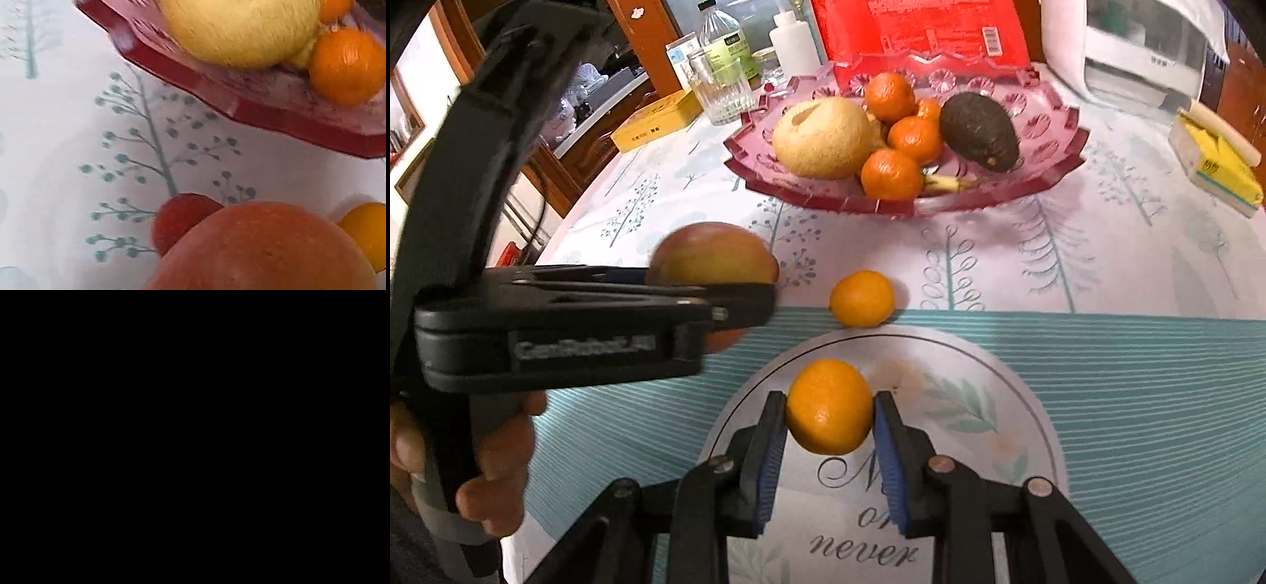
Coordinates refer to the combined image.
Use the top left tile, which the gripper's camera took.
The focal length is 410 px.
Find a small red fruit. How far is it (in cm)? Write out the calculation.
Position in the image: (180, 215)
Endpoints: (151, 239), (205, 195)
Apparent span = √((205 − 151)² + (239 − 195)²) = 70 px
Physical span ≈ 2.8 cm
Depth = focal length × physical span / apparent span = 410 × 2.8 / 70 = 16.4 cm
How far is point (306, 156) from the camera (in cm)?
21.3
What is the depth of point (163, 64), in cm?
13.6
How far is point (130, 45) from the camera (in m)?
0.134
